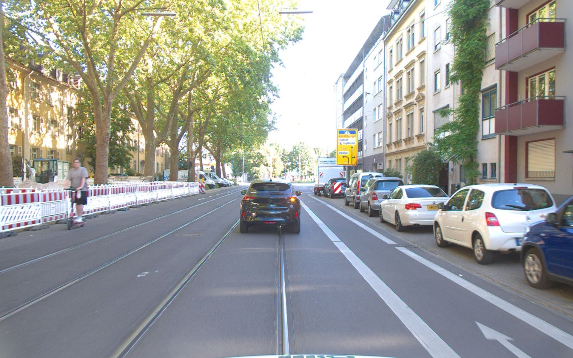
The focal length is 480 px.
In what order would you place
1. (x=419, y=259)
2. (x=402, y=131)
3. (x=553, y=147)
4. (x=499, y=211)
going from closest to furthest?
(x=499, y=211), (x=419, y=259), (x=553, y=147), (x=402, y=131)

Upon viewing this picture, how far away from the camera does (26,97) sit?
41832mm

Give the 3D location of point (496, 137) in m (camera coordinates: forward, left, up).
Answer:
(23.53, -10.01, 1.80)

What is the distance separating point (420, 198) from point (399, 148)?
29193 mm

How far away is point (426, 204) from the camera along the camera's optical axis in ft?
46.6

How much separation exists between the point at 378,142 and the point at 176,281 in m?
45.9

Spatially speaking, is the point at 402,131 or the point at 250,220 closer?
the point at 250,220

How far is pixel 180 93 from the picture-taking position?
135 feet

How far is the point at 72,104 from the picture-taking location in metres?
52.0

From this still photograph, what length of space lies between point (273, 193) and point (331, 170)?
2801cm

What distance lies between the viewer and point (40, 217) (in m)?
14.5

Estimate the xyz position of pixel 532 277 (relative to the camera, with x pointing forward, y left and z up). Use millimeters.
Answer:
(7293, -3656, -1455)

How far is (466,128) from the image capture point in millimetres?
25766

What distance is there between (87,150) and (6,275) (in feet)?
174

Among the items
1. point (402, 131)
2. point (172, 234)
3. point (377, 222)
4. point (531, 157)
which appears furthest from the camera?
point (402, 131)

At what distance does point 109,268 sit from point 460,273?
19.4ft

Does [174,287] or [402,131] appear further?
[402,131]

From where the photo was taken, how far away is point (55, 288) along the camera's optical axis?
257 inches

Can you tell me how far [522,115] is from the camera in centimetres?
1957

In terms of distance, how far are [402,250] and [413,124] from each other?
28763 mm

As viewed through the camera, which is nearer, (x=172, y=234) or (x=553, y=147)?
(x=172, y=234)

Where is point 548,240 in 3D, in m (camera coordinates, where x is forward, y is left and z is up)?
(6.89, -3.68, -0.88)

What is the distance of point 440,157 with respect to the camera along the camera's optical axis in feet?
91.0
